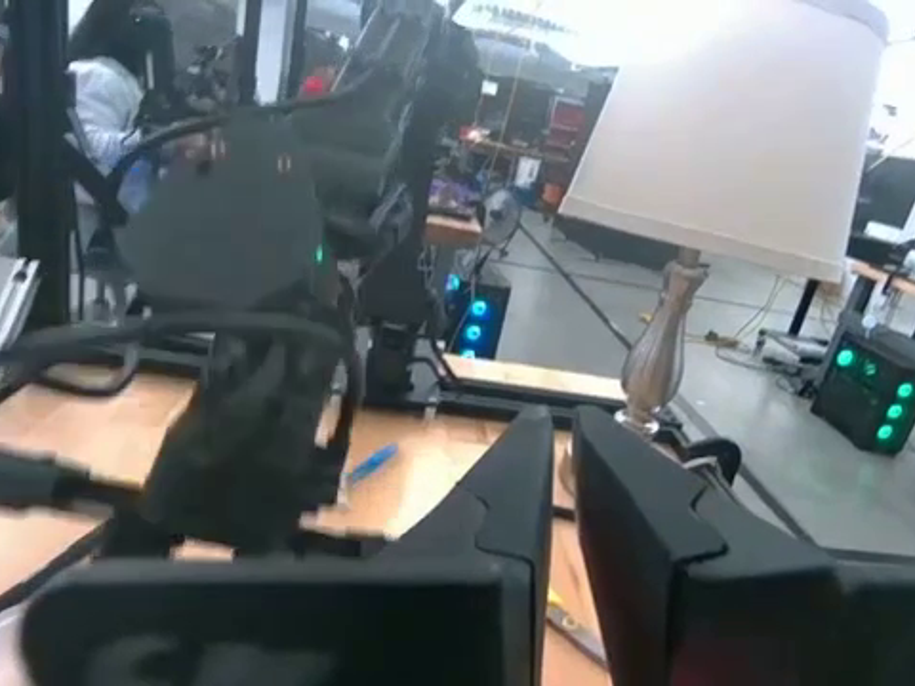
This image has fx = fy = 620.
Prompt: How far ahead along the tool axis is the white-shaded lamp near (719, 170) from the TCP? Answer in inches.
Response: Approx. 16.4in.

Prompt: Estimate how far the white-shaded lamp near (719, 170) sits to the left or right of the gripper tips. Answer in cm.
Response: 16.2cm to the right.

